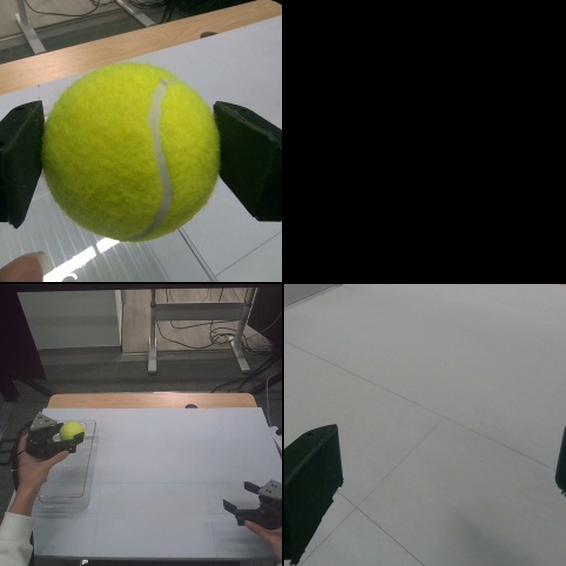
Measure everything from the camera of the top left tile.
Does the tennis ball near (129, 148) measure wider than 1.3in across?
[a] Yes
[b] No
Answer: [a]
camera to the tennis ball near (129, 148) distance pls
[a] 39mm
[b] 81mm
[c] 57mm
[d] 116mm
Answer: [b]
